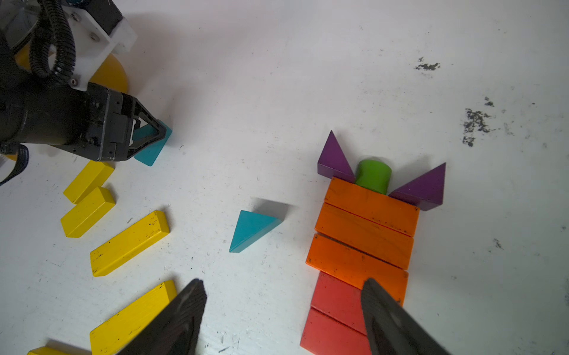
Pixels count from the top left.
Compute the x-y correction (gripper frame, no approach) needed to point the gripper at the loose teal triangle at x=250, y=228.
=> 34 mm to the left and 47 mm down
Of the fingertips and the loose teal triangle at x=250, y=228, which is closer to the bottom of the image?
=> the fingertips
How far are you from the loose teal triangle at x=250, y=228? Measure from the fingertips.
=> 112 mm
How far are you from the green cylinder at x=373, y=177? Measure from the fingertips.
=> 162 mm
